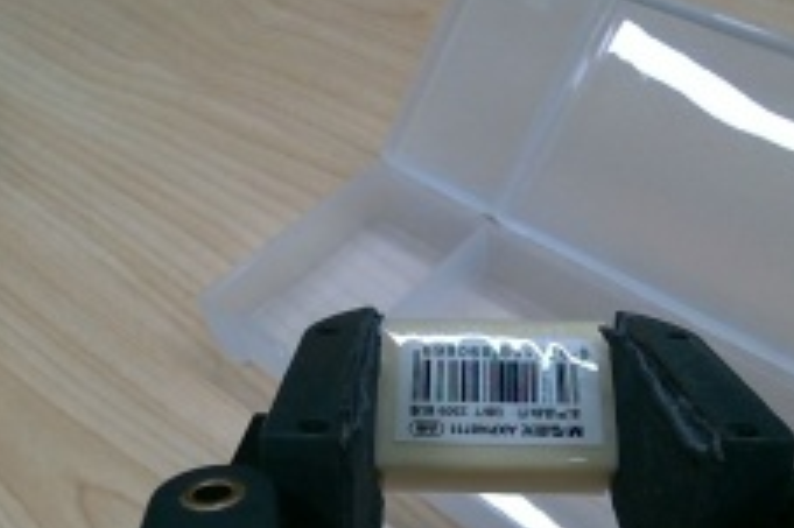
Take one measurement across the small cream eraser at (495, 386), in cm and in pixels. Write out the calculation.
Real size ≈ 2.3 cm
Edges: (494, 492), (497, 324)
Size in pixels = √((497 - 494)² + (492 - 324)²) = 168 px
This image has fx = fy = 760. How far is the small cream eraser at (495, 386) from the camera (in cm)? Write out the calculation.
Distance = focal length · real size / size in pixels = 760 · 2.3 / 168 = 10.4 cm
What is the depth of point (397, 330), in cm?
10.5
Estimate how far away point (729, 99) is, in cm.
18.8
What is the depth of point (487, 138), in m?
0.215
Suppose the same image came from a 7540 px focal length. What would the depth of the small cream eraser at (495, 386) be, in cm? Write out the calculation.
Distance = focal length · real size / size in pixels = 7540 · 2.3 / 168 = 103.2 cm
